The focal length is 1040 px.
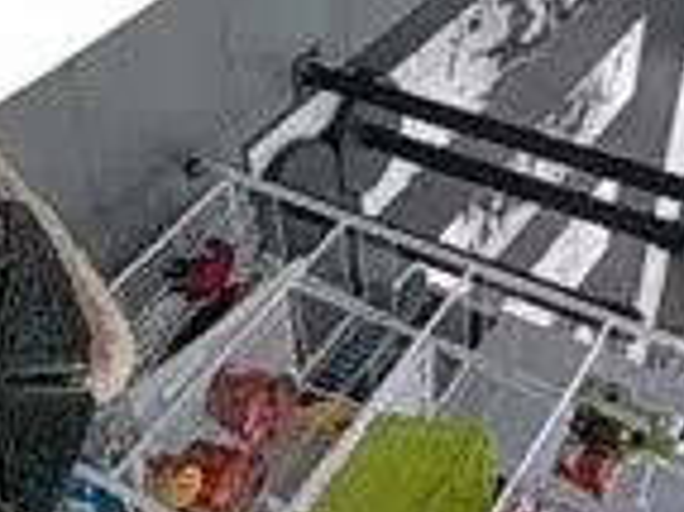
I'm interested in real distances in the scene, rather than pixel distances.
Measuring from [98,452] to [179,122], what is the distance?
67.6 centimetres

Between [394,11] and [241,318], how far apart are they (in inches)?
37.11

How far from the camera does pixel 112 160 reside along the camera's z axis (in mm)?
1959

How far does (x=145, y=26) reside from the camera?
1924 mm

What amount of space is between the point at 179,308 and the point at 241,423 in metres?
0.410

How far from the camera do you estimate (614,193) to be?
16.699 ft

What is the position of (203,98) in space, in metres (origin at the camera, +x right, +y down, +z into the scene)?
(-0.266, -0.304, 2.130)

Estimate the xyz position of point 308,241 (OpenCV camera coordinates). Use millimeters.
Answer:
(-75, -29, 2559)

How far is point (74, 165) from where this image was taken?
188.2 centimetres

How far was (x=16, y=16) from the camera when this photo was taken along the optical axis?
63.2cm

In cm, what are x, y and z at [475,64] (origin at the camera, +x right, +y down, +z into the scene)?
(40.6, -56.3, 315.2)

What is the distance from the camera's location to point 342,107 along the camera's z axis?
2.585 metres

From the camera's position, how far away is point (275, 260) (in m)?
2.399

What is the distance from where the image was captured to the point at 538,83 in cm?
362.3

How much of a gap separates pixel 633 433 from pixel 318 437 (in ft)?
2.118

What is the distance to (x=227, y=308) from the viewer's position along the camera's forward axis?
2.187 m

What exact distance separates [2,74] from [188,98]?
1472 mm
